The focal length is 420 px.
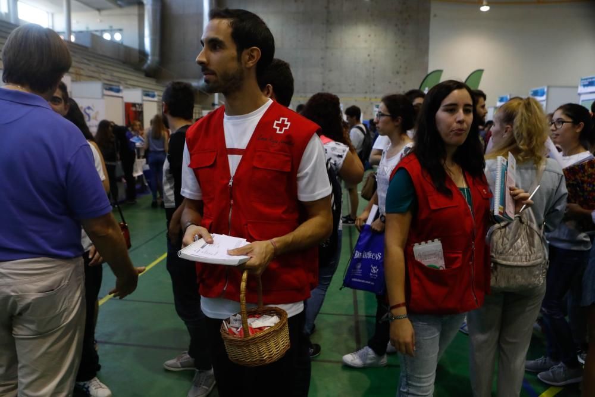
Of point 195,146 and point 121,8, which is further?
point 121,8

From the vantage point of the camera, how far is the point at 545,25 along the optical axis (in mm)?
17266

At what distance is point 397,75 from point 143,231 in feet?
49.6

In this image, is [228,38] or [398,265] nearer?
[228,38]

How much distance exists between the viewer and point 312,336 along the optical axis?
3373mm

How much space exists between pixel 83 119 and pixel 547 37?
778 inches

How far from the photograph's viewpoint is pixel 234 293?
1423 mm

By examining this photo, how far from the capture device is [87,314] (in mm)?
2510

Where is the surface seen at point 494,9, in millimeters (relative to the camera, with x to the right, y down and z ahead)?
(8195, -7860, 17500)

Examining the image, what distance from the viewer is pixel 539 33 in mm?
17359

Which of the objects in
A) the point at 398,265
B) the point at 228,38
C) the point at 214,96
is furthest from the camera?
the point at 214,96

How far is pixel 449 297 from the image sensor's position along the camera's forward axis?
5.48ft

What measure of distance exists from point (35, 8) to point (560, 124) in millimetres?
24273

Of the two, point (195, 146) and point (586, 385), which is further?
point (586, 385)

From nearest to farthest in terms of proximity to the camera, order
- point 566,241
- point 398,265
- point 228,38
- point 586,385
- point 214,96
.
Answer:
point 228,38, point 398,265, point 586,385, point 566,241, point 214,96

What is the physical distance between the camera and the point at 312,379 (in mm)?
2785

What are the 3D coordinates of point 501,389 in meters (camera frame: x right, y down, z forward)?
(1.04, 0.97, 2.13)

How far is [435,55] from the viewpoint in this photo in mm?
18156

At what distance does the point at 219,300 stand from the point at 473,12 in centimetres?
1964

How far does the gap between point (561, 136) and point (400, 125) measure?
1044 mm

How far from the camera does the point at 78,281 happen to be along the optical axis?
5.21ft

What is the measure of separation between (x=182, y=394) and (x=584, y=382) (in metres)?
2.24

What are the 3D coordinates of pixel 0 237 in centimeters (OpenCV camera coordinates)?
(-98, 13, 138)
